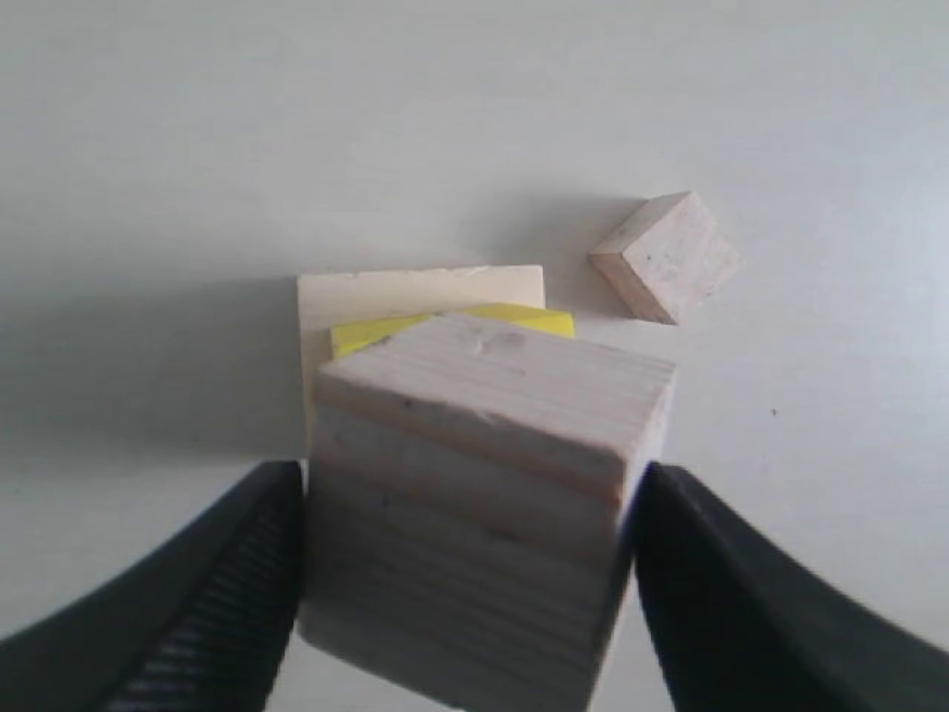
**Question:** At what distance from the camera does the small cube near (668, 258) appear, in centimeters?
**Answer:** Roughly 29.1 cm

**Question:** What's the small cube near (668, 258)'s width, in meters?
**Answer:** Roughly 0.051 m

